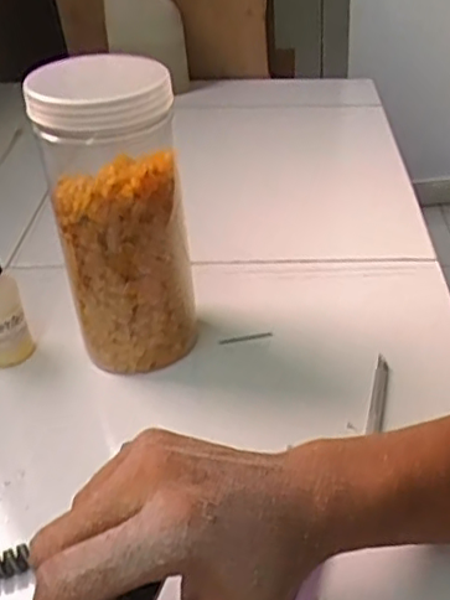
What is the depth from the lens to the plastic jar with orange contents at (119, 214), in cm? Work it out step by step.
Edges: (90, 54), (154, 371)
Physical size across the view ≈ 22.7 cm
Size in pixels = √((154 − 90)² + (371 − 54)²) = 323 px
Focal length ≈ 710 px
Distance from the camera = focal length × physical size / size in pixels = 710 × 22.7 / 323 = 49.9 cm
